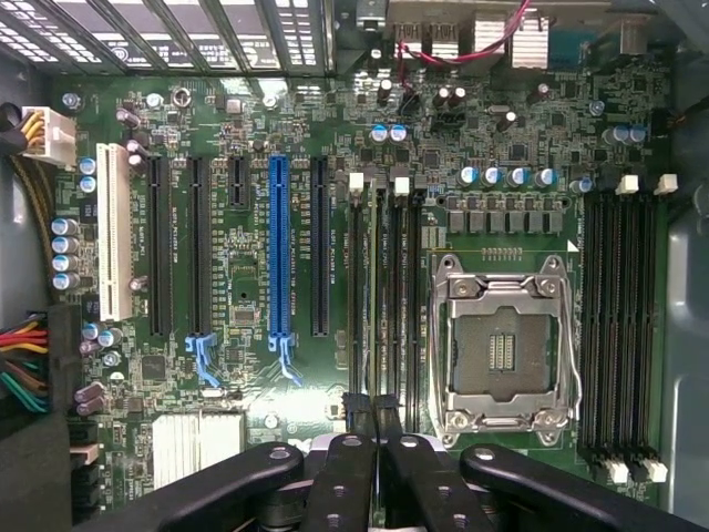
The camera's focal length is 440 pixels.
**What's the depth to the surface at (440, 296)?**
9.0 inches

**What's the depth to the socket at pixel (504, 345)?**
9.1 inches

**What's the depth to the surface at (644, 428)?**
9.2 inches

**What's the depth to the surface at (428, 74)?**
8.9 inches

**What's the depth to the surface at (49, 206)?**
8.6 inches

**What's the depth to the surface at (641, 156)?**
9.1 inches

